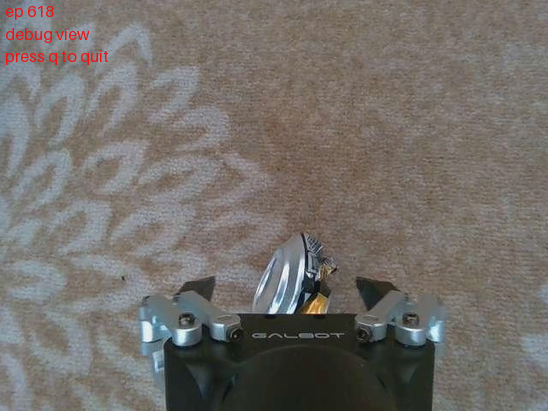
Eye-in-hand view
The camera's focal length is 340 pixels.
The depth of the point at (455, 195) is 21.0 cm.
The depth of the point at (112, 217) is 23.9 cm.
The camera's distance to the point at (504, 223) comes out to 20.3 cm.
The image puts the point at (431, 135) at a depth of 22.0 cm.
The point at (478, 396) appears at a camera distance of 18.8 cm.
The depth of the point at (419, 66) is 23.2 cm.
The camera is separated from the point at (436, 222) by 20.9 cm.
